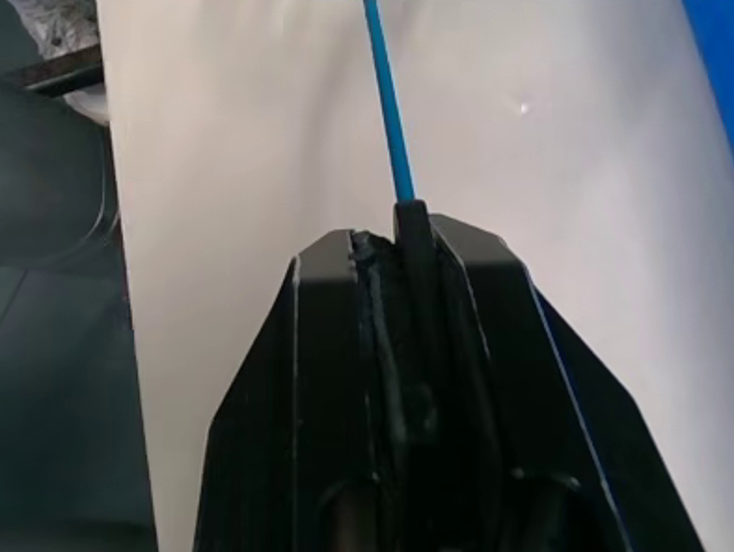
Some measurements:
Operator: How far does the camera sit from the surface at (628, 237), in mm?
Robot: 197 millimeters
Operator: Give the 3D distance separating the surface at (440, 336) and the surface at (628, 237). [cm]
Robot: 14.2 centimeters
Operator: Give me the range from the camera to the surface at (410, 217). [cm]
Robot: 8.6 centimeters
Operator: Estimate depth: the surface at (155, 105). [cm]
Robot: 22.9 centimeters
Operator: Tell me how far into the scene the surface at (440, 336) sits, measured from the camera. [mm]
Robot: 71 millimeters
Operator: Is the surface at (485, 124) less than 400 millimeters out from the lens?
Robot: yes
